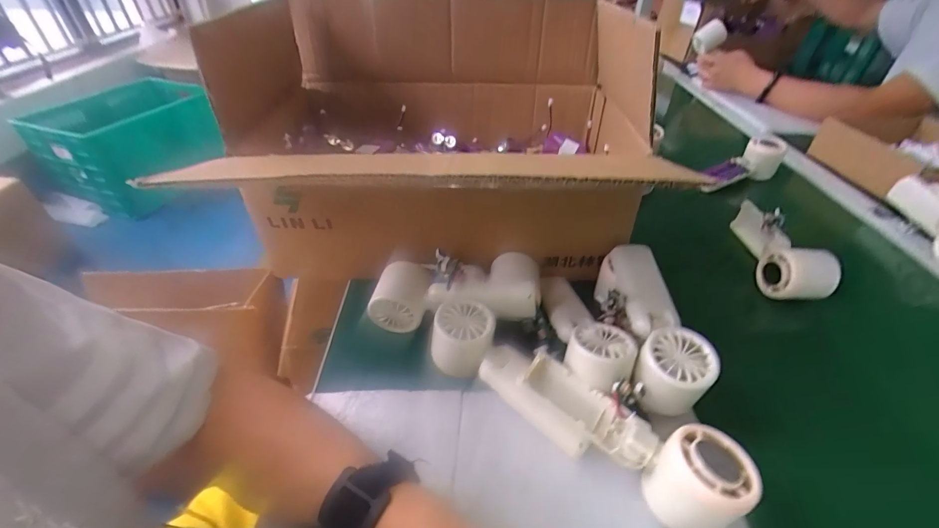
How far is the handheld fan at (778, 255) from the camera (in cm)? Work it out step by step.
Endpoints: (734, 218), (827, 297)
Actual size ≈ 15.4 cm
Size in pixels = √((827 - 734)² + (297 - 218)²) = 122 px
Focal length ≈ 400 px
Distance = focal length × actual size / size in pixels = 400 × 15.4 / 122 = 50.5 cm
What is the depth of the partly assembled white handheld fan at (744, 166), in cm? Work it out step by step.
Endpoints: (703, 171), (786, 153)
Actual size ≈ 14.5 cm
Size in pixels = √((786 - 703)² + (171 - 153)²) = 85 px
Distance = focal length × actual size / size in pixels = 400 × 14.5 / 85 = 68.2 cm
